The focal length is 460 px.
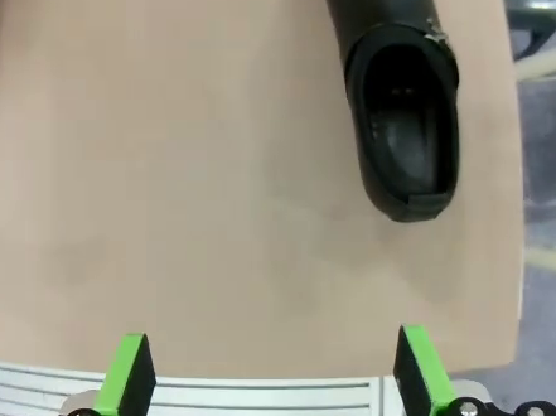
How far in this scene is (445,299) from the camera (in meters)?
0.38

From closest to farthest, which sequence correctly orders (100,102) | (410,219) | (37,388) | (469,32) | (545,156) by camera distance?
(410,219) → (469,32) → (100,102) → (37,388) → (545,156)

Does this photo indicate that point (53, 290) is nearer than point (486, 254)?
No

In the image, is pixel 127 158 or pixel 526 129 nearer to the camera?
pixel 127 158

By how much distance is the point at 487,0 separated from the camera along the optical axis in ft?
1.14

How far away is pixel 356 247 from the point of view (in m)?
0.38

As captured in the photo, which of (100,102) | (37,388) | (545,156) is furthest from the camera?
(545,156)

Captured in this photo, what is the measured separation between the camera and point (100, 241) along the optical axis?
0.41 meters

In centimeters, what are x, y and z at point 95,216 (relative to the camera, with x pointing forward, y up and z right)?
(40.7, -0.8, -17.1)

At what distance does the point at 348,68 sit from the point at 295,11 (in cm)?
10.7

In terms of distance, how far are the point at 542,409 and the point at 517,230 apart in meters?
0.31

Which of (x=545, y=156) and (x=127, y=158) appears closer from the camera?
(x=127, y=158)

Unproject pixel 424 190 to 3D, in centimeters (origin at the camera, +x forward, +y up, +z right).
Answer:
(28.6, 1.1, 9.4)

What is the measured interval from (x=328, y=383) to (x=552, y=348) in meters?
1.10

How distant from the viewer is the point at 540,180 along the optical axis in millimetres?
1214

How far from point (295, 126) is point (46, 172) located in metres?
0.24

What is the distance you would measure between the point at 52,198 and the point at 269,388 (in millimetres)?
343

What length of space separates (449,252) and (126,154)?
29.7 centimetres

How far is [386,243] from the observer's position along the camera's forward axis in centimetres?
38.0

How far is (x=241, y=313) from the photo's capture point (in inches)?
15.76

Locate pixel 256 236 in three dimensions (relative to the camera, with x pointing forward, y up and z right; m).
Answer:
(0.391, -0.024, -0.018)

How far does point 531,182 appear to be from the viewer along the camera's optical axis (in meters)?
1.22

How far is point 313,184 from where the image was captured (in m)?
0.38
